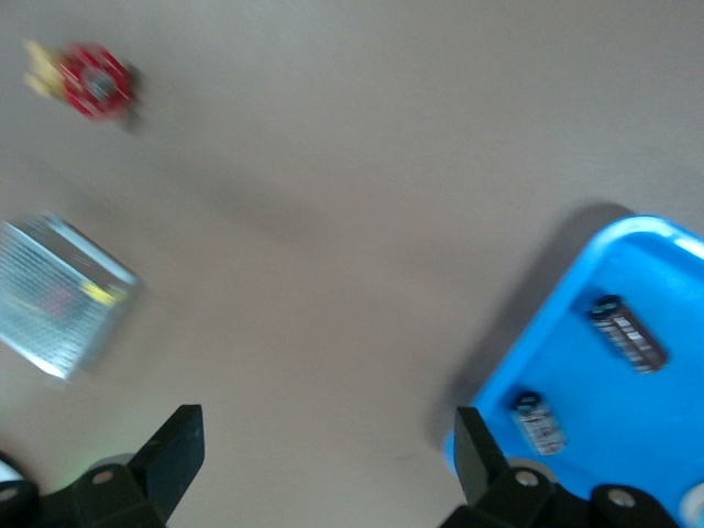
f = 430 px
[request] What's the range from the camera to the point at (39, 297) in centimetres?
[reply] 36.8 cm
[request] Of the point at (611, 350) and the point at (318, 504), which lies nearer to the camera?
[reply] The point at (611, 350)
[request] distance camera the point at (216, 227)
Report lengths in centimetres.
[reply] 36.8 cm
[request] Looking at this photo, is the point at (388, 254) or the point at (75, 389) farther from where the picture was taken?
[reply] The point at (75, 389)
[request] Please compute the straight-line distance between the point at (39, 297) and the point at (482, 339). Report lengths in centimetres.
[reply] 38.6 cm
